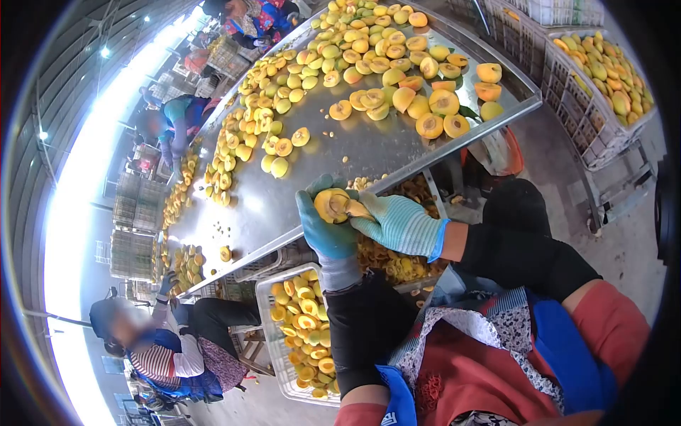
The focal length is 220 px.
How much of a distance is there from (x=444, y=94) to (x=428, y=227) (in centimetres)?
30.3

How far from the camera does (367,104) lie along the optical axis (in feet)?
1.535

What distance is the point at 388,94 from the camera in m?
0.475

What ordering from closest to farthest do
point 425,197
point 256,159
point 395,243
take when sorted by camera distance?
1. point 395,243
2. point 425,197
3. point 256,159

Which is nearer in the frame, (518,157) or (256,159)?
(518,157)

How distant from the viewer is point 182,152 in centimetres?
121.7

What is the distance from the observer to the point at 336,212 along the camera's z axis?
330 millimetres

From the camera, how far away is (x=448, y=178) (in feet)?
2.077

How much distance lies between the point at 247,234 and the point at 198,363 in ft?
2.046

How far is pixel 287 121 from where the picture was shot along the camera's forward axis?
28.93 inches

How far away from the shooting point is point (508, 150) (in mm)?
490

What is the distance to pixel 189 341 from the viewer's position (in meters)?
0.640

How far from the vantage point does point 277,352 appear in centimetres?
72.6

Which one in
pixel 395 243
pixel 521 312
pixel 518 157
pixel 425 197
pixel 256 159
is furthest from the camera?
pixel 256 159

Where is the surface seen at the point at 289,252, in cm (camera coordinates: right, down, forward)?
(-19.1, 16.2, 80.9)

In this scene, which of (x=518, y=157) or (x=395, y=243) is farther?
(x=518, y=157)

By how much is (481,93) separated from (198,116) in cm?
179.2

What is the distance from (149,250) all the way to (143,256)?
11.1 centimetres

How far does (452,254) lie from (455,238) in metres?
0.022

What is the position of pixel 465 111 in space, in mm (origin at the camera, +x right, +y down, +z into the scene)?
(275, -214, 385)

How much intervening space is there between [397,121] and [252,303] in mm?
1178

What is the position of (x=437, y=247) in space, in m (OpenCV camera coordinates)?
(0.132, 0.051, 0.272)
